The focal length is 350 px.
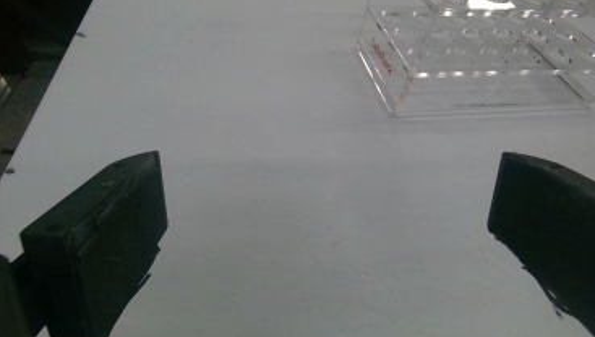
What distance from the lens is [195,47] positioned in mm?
249

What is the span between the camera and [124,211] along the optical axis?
70 millimetres

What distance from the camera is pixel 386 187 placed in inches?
7.35

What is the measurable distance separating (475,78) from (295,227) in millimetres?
168

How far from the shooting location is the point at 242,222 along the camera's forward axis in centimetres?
16.3

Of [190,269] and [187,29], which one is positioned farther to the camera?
[187,29]

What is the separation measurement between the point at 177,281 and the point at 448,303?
0.11 metres

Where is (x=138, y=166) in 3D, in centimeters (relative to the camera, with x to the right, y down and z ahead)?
(-3.6, -0.1, 8.0)

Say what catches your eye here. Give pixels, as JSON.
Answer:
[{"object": "clear plastic rack", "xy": [490, 63]}]

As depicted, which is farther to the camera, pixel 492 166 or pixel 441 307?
pixel 492 166

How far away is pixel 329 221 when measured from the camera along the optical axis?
16.9cm

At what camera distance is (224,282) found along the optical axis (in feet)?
0.47

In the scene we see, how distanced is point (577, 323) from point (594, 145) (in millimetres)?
132

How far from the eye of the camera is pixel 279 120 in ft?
0.69

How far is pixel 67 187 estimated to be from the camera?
165 mm

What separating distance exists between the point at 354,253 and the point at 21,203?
0.15m

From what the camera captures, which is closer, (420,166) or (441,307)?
(441,307)

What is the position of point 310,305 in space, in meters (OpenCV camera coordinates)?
(0.005, 0.055, 0.143)
